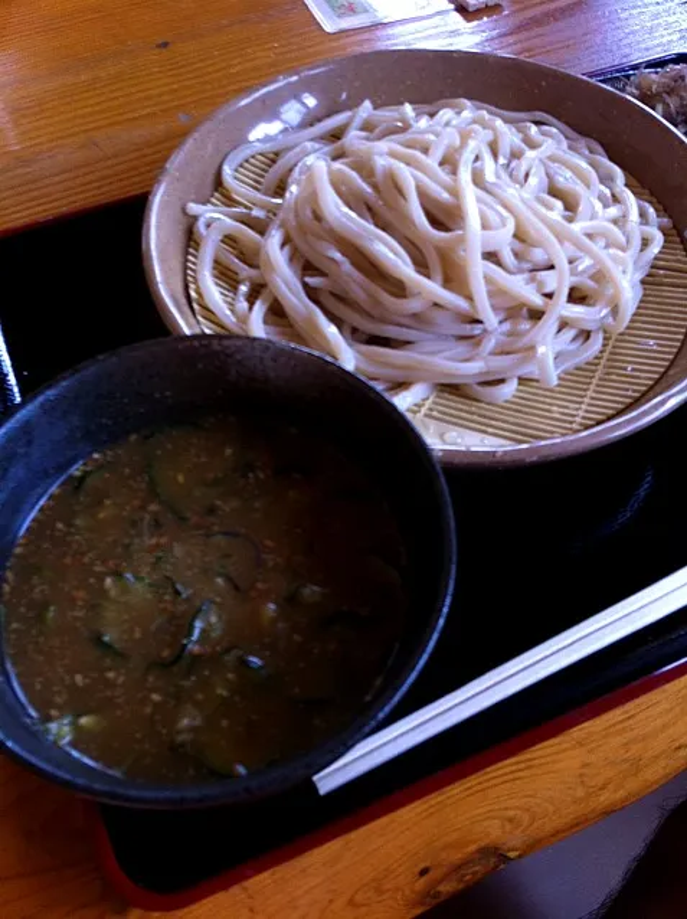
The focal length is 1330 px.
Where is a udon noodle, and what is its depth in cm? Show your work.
Pixel: (429, 247)
Opposite edges: (196, 238), (654, 255)
Span in pixels = sqrt((654 - 196)**2 + (255 - 238)**2) = 458 px
True span ~ 17.5 cm
Distance from the camera = focal length * true span / span in pixels = 1330 * 17.5 / 458 = 50.8 cm
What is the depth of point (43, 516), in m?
0.392
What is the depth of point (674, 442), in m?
0.492
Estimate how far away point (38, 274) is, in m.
0.527
